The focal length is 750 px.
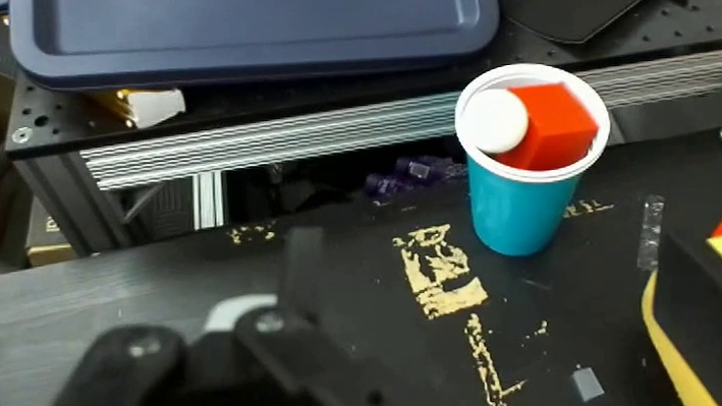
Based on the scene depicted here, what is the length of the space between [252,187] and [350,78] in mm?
142

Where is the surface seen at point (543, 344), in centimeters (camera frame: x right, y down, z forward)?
(12.6, 9.8, 52.4)

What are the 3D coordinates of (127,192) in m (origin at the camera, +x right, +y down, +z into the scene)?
(-0.198, -0.009, 0.631)

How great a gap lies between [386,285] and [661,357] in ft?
0.625

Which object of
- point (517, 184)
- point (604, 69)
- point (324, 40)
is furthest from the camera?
point (604, 69)

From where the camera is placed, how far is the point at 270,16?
535mm

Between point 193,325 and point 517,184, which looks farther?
point 193,325

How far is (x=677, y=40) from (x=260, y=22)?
32.8 centimetres

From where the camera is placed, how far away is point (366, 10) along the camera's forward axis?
0.545 meters

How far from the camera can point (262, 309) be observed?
122 millimetres

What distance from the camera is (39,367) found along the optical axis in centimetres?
52.1

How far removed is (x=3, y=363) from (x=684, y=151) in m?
0.548

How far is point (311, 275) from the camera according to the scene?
13.6 centimetres

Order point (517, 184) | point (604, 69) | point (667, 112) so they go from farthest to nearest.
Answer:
point (667, 112) → point (604, 69) → point (517, 184)

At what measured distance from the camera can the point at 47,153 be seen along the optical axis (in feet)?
1.795

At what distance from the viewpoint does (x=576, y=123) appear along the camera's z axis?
1.603ft

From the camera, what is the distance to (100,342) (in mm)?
112

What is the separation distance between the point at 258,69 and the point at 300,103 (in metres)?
0.051

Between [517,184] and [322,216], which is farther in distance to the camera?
[322,216]

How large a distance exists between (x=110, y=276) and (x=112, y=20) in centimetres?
18.9

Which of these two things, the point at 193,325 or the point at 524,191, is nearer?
the point at 524,191

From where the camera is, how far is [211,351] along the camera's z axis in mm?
119

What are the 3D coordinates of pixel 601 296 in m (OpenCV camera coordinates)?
(0.174, 0.067, 0.546)
